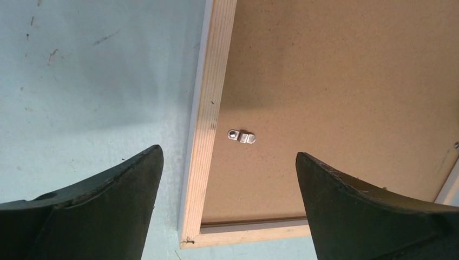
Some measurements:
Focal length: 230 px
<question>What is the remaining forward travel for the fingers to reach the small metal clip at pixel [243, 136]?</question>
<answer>4.1cm</answer>
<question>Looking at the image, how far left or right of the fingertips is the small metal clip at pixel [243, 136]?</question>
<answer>right 1.2cm</answer>
